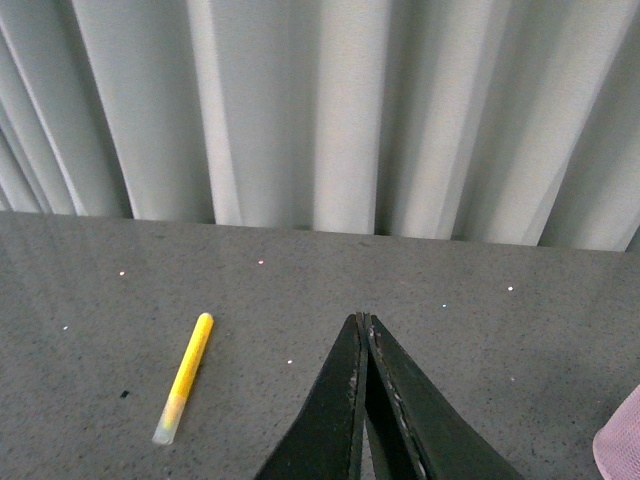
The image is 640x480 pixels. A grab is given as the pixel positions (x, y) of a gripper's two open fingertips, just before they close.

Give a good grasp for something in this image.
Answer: [[171, 369], [209, 372]]

